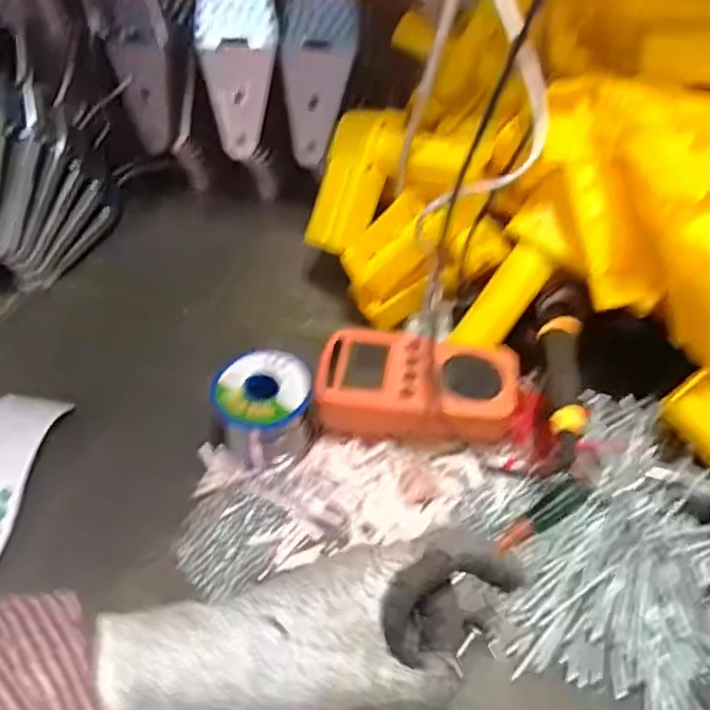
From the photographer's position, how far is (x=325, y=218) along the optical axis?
528 millimetres

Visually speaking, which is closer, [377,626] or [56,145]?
[377,626]

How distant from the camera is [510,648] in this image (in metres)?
0.374

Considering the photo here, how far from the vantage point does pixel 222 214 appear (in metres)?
0.676

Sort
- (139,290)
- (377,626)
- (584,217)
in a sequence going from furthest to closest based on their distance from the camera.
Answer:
(139,290)
(584,217)
(377,626)

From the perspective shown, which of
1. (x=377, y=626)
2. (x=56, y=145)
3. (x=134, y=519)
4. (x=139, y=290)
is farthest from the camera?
(x=139, y=290)

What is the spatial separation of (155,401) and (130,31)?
0.305 meters

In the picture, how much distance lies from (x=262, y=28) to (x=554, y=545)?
0.467 m

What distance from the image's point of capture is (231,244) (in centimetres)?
66.7

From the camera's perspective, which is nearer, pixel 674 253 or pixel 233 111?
pixel 674 253

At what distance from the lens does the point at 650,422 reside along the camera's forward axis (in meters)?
0.458

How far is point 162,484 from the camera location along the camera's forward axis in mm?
515

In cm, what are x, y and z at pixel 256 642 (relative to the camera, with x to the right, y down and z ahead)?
(-3.8, 11.1, 24.7)

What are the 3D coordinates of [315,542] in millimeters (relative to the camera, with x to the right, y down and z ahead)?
(-26, 121, 416)

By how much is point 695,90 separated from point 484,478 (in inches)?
11.01

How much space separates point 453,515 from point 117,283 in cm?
38.4

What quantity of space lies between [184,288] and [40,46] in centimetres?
22.9

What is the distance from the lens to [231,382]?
1.415 ft

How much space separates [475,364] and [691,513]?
166 millimetres

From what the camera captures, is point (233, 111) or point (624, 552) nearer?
point (624, 552)

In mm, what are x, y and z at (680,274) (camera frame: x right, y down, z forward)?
(195, -48, 395)

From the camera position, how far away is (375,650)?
0.259m

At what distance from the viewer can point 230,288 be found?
646 millimetres
